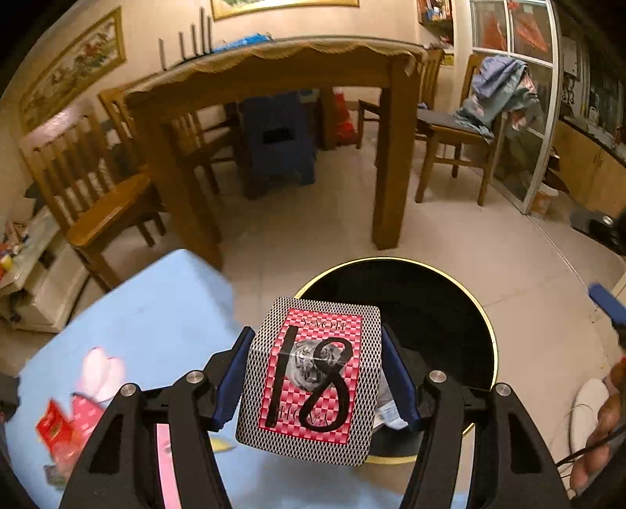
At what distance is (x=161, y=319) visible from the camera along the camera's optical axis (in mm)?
226

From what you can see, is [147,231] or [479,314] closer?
[479,314]

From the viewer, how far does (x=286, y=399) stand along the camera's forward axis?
8.8cm

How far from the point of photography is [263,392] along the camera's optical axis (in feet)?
0.294

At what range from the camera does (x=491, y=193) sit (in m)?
1.237

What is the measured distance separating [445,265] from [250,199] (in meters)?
1.076

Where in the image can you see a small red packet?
(55, 431)

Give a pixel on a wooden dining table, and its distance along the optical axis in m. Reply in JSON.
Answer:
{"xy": [274, 67], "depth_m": 0.424}

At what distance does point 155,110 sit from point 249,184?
84.1cm

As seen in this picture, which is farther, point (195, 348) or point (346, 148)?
point (346, 148)

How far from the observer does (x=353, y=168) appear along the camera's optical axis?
4.898 feet

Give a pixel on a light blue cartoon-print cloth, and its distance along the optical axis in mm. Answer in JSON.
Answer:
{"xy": [157, 305], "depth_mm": 238}

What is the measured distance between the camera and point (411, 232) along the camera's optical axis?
1007 millimetres

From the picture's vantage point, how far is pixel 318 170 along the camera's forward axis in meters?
1.514

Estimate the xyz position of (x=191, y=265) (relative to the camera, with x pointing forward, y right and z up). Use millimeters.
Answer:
(283, -159, 6)

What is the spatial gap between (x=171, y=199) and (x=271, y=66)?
1.611 ft

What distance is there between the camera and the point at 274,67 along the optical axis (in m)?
0.425

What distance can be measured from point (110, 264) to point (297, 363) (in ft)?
4.959

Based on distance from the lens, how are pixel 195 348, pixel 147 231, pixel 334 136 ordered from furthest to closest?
pixel 334 136 → pixel 147 231 → pixel 195 348

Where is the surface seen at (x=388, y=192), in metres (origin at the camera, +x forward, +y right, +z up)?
(0.744, 0.245, 0.255)
